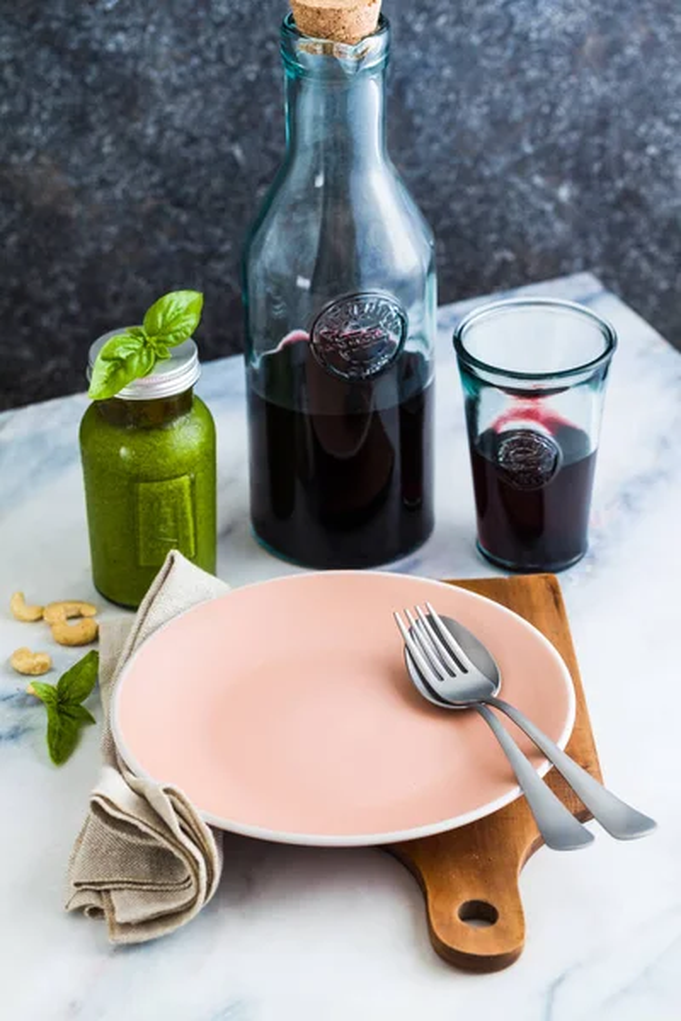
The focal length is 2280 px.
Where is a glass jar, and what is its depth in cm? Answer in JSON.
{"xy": [341, 322], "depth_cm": 110.9}
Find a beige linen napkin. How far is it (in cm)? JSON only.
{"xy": [135, 814], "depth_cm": 96.5}
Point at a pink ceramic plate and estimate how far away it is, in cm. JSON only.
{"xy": [327, 712], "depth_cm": 104.8}
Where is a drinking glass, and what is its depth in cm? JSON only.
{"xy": [533, 424], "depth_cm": 115.1}
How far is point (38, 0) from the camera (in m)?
1.276
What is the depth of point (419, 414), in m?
1.159
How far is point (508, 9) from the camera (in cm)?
138.9
